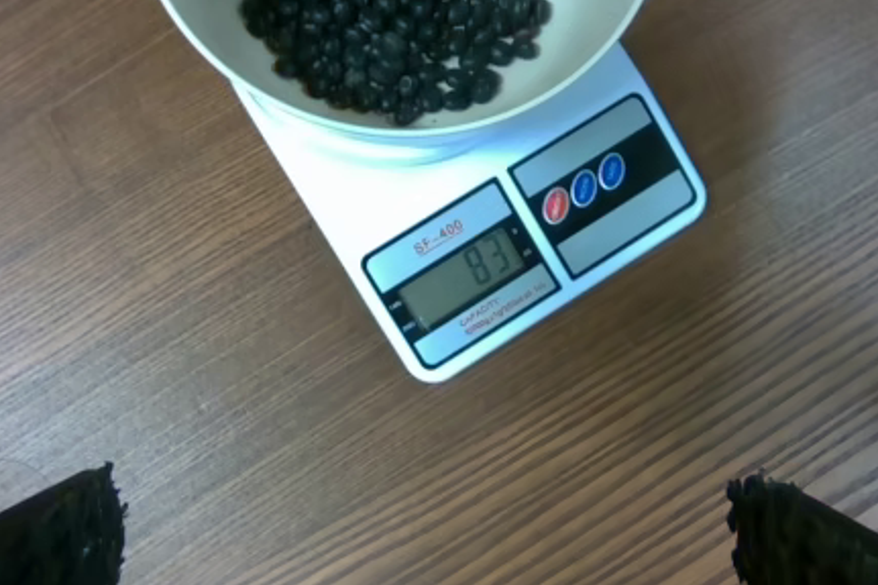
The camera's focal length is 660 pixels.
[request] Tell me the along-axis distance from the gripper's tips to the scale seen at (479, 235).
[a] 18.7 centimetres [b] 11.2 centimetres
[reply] [a] 18.7 centimetres
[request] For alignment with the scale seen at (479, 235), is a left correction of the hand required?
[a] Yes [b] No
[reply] [b] No
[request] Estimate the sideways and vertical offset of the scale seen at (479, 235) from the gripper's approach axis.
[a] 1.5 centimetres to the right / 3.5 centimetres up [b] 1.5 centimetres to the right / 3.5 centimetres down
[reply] [b] 1.5 centimetres to the right / 3.5 centimetres down
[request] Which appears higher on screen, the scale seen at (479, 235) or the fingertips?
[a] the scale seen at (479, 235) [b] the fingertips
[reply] [a] the scale seen at (479, 235)
